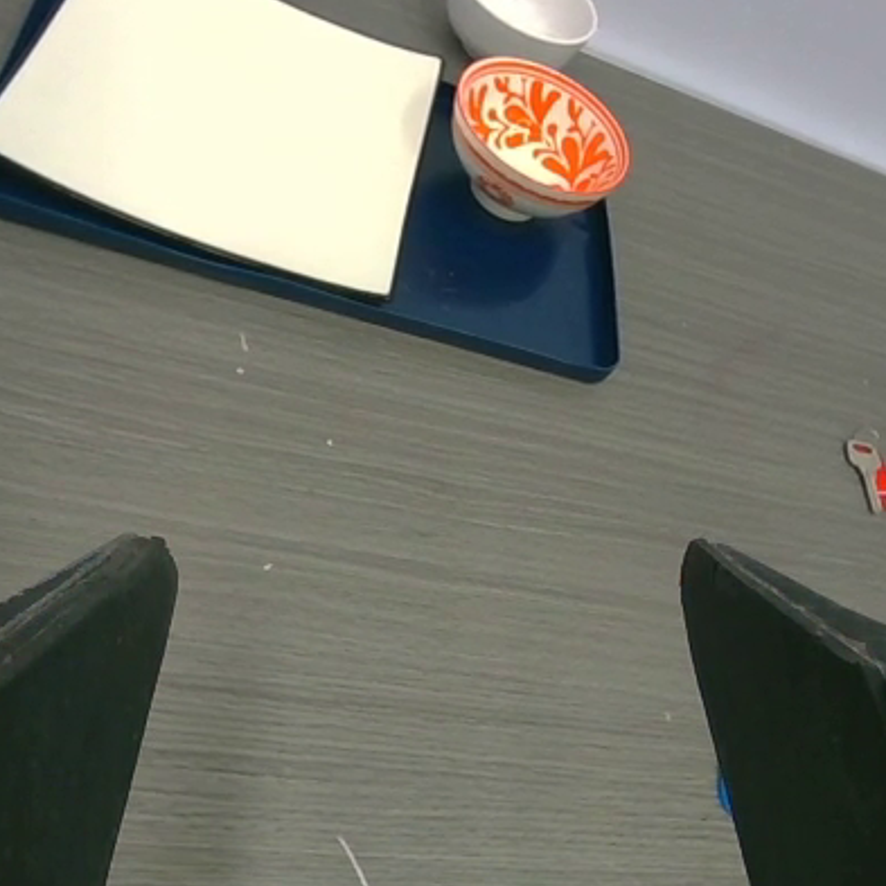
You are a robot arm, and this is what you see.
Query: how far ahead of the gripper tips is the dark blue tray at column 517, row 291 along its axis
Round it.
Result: About 32 cm.
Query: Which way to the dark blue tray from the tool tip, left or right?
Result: Confirmed: right.
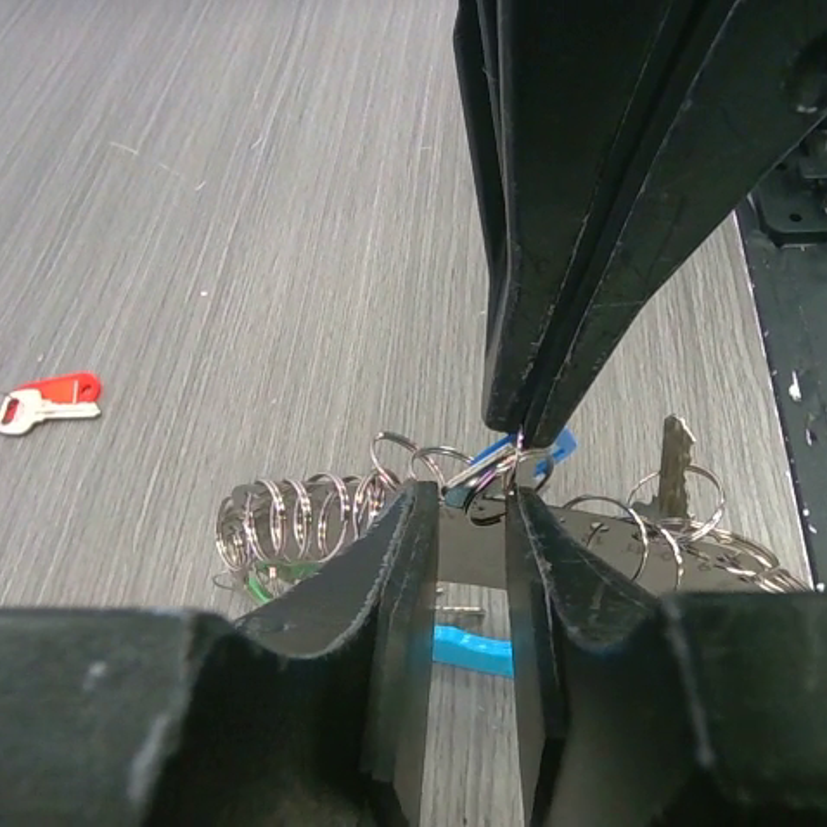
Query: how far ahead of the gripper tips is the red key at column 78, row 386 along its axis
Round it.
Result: About 15 cm.
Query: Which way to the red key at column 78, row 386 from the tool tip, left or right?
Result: Confirmed: left.
